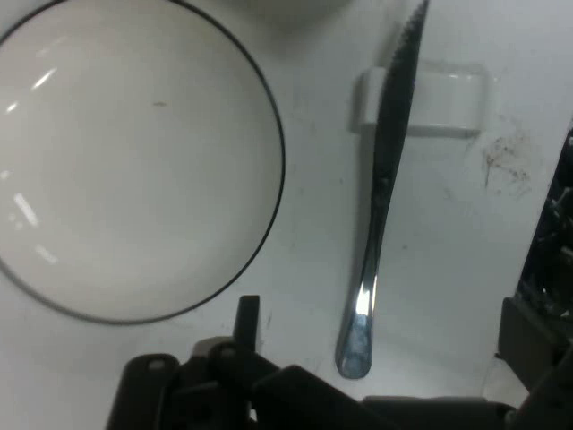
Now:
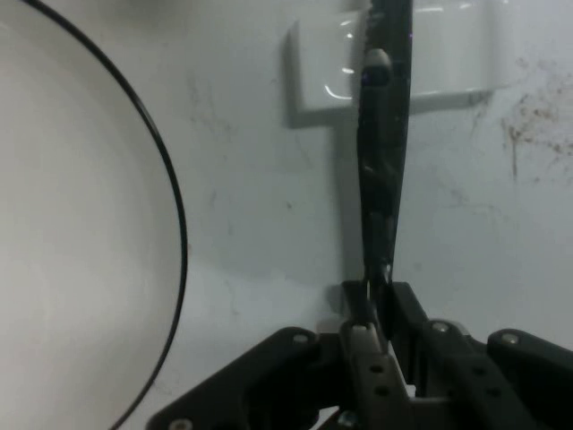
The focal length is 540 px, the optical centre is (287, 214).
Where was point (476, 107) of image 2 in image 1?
[468, 140]
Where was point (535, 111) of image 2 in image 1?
[505, 148]
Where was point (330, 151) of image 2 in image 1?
[373, 151]
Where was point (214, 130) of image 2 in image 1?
[304, 126]
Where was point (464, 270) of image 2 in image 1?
[444, 241]
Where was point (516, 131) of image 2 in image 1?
[491, 158]
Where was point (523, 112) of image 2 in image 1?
[497, 147]
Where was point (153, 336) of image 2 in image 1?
[242, 248]
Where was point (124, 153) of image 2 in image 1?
[247, 130]
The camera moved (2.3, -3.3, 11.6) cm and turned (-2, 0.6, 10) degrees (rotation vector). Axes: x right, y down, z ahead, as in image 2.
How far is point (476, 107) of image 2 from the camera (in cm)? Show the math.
Match in image 1: (468, 140)
Lens distortion: small
Corrected for the turn = (468, 140) rotated by (2, -0.6, -10) degrees = (446, 91)
Parallax in x = 446 - 476 = -30 px
Pixels from centre = 446 - 287 = 159 px
Depth = (focal length · move right - pixels from centre · move ahead) / parallax = (540 · 2.3 - 159 · 11.6) / (-30) = (1242 - 1844.4) / (-30) = -602.4 / (-30) = 20.1 cm
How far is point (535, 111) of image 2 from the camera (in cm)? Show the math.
Match in image 1: (505, 148)
Lens distortion: small
Corrected for the turn = (505, 148) rotated by (2, -0.6, -10) degrees = (483, 93)
Parallax in x = 483 - 535 = -52 px
Pixels from centre = 483 - 287 = 196 px
Depth = (focal length · move right - pixels from centre · move ahead) / parallax = (540 · 2.3 - 196 · 11.6) / (-52) = (1242 - 2273.6) / (-52) = -1031.6 / (-52) = 19.8 cm
